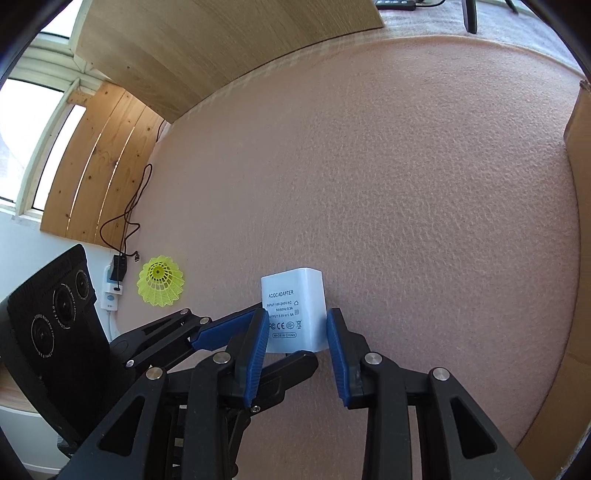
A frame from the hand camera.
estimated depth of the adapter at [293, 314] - 11.9 cm
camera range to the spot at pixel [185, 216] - 28.4 cm
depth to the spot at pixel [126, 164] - 45.9 cm
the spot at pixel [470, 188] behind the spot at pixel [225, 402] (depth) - 4.3 cm
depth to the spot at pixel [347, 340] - 8.9 cm
